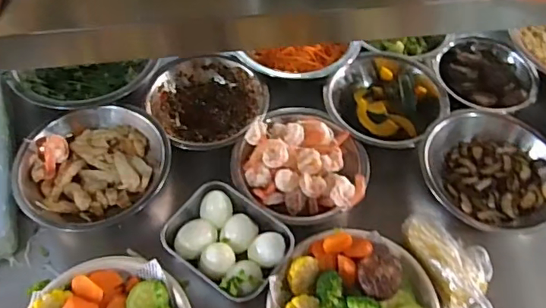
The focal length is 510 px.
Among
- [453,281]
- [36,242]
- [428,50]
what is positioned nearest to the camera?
[453,281]

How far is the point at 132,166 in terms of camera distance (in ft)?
2.206

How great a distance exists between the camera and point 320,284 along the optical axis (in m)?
0.563

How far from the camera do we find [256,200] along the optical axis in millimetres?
630

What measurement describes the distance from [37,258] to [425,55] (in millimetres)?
613

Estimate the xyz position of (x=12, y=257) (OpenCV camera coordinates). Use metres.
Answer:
(-0.304, 0.120, 0.607)

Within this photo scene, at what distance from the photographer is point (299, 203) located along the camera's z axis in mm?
642

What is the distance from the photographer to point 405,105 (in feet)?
2.331

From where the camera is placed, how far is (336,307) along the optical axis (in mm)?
549

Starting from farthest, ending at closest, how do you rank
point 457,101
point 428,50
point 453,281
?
point 428,50, point 457,101, point 453,281

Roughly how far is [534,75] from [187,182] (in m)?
0.528

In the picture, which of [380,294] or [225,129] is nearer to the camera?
[380,294]

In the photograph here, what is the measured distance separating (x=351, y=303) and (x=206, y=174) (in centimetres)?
30.4

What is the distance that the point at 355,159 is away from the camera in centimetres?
66.3

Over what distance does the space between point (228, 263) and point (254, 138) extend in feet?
0.538

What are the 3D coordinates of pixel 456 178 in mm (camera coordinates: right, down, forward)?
(241, 32, 668)

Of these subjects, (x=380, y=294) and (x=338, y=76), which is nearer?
(x=380, y=294)

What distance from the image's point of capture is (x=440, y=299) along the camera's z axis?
1.860 feet

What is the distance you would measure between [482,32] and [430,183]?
0.389 m

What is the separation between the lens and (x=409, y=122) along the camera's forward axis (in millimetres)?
701

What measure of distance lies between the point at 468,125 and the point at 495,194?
0.311 ft

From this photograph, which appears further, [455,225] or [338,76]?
[338,76]

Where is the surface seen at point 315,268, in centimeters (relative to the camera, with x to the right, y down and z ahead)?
(4.8, 12.8, 57.8)
